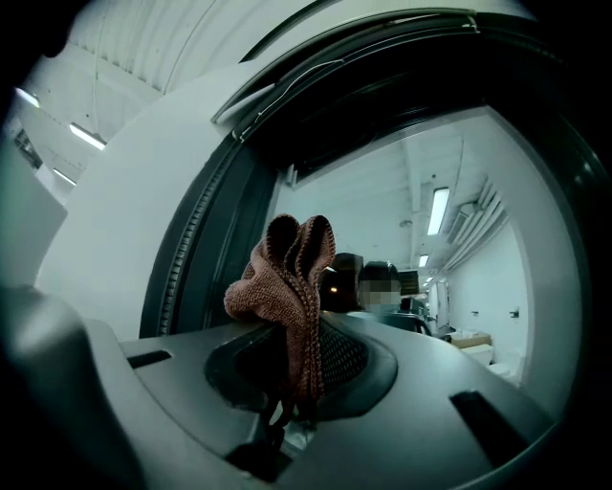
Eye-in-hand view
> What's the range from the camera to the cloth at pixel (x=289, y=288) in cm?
9.1 centimetres
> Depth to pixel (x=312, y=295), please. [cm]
9.2 centimetres
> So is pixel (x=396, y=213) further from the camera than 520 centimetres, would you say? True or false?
false
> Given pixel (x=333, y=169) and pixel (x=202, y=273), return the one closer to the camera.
pixel (x=202, y=273)
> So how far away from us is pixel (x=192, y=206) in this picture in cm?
27.5 centimetres
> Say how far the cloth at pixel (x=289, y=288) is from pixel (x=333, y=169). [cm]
48.9 centimetres
